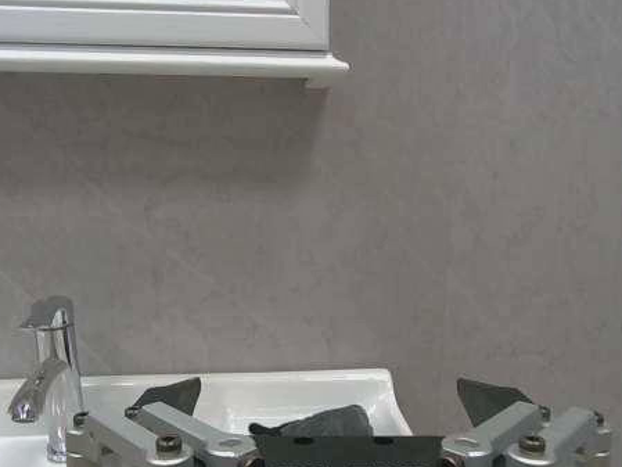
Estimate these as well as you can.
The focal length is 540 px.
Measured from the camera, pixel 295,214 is 67.7 centimetres away.
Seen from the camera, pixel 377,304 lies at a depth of 70.9 centimetres.
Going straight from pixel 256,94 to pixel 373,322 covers 32.4 centimetres.
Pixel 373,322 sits 71.2 centimetres from the camera.
